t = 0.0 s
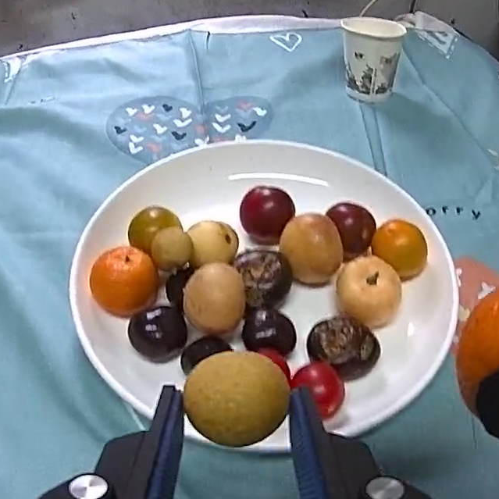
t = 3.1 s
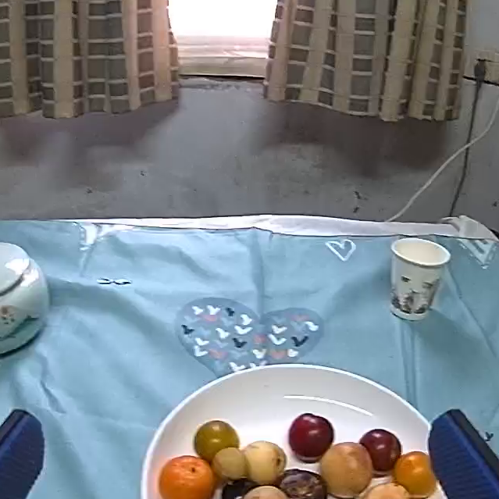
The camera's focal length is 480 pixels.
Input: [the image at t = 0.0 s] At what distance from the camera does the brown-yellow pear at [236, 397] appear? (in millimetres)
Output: 112 mm
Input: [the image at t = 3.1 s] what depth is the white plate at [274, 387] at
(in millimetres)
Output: 441 mm
